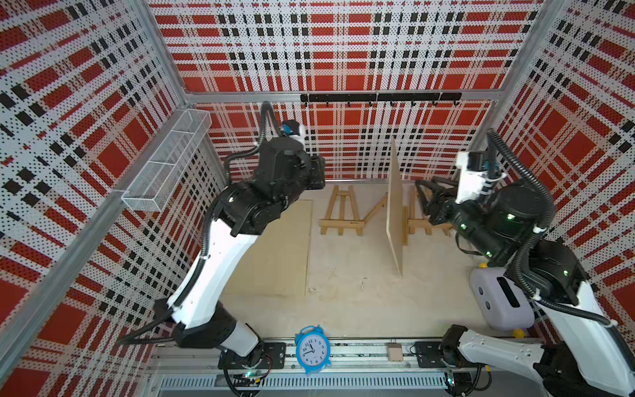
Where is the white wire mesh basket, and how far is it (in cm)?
(157, 181), 71.9 cm
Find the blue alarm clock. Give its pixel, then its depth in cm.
(313, 350), 73.5 cm
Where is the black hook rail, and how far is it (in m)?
(391, 97), 0.902 m
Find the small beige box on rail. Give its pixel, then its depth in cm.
(395, 353), 74.9 cm
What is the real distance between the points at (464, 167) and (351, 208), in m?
0.74
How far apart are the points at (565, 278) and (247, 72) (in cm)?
99.7
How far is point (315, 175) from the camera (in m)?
0.51
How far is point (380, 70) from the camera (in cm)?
86.0
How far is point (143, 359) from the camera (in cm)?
71.8
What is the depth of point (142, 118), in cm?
73.0
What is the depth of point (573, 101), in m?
0.67
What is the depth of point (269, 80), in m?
0.88
